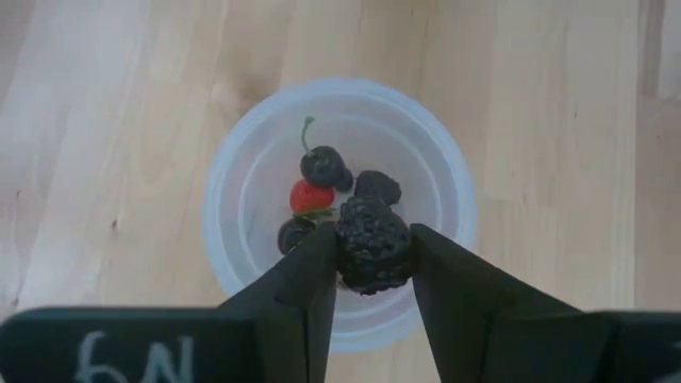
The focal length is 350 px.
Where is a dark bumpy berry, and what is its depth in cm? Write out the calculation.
Location: (375, 238)
Edge pixels: (368, 194), (377, 291)
Size in the image = √((377 − 368)² + (291 − 194)²) = 97 px
Actual size ≈ 2.8 cm
Distance = focal length × actual size / size in the image = 350 × 2.8 / 97 = 10.1 cm
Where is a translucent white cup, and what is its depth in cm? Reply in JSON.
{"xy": [388, 136], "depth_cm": 16.2}
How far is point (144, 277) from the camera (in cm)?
21.0
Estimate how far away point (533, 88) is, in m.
0.225
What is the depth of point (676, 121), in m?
0.218
